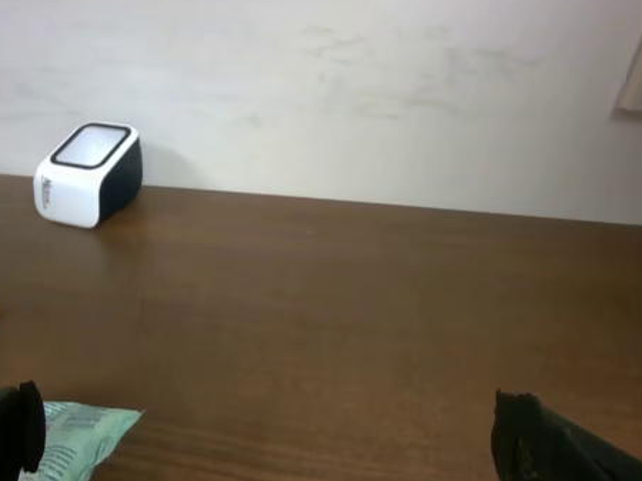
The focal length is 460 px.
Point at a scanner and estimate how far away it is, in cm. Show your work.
Location: (92, 173)
Edges: (34, 175), (141, 175)
Apparent size = 141 - 34 = 107 px
Real size ≈ 12.5 cm
Distance = focal length · real size / apparent size = 460 · 12.5 / 107 = 53.7 cm
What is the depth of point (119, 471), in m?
0.268
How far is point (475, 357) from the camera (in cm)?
36.2
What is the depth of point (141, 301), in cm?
41.3
